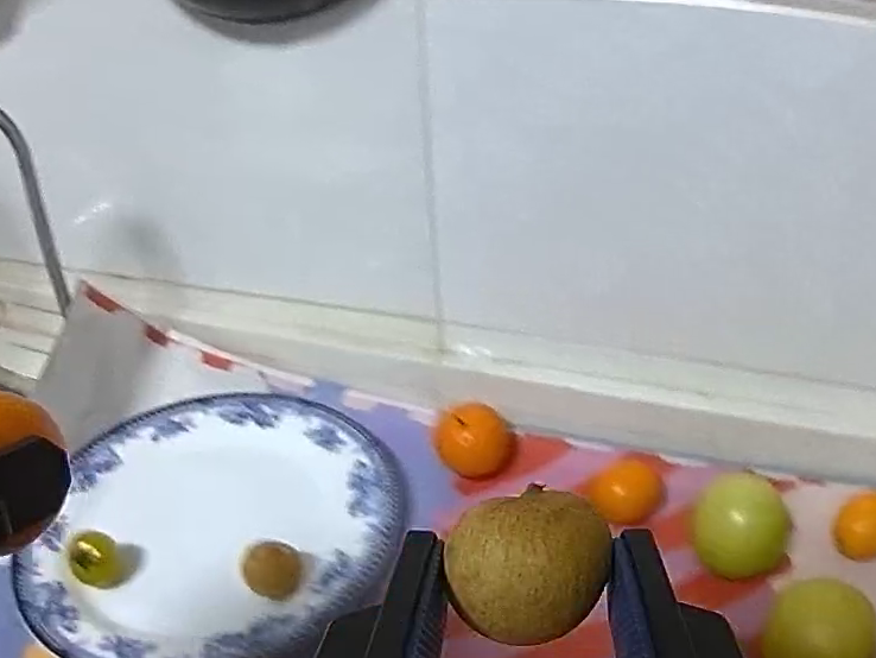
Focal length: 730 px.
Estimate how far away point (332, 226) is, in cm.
41.7
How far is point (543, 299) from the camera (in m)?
0.397
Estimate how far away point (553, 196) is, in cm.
36.4
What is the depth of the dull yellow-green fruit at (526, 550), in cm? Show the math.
Actual span ~ 2.4 cm
Endpoints: (513, 496), (549, 640)
Span in the image = sqrt((549 - 513)**2 + (640 - 496)**2) = 148 px
Depth = focal length * actual span / span in the image = 730 * 2.4 / 148 = 11.8 cm
